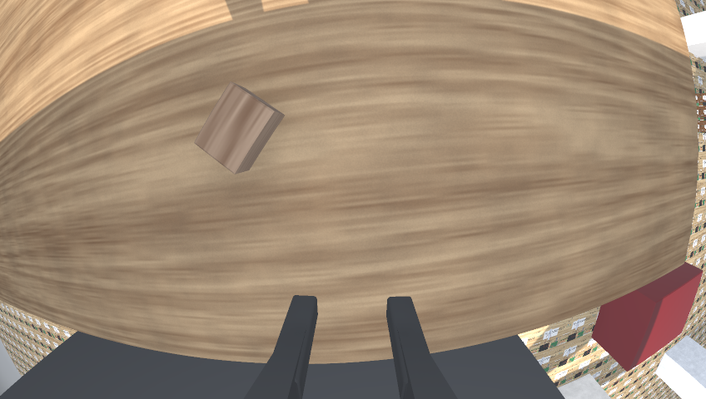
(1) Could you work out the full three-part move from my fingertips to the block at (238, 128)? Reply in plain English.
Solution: Approximately 5.2 cm to the left, 6.7 cm up and 3.4 cm forward.
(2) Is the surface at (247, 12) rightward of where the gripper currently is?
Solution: no
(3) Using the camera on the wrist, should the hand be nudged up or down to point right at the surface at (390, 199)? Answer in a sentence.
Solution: Go up to aim at the surface at (390, 199).
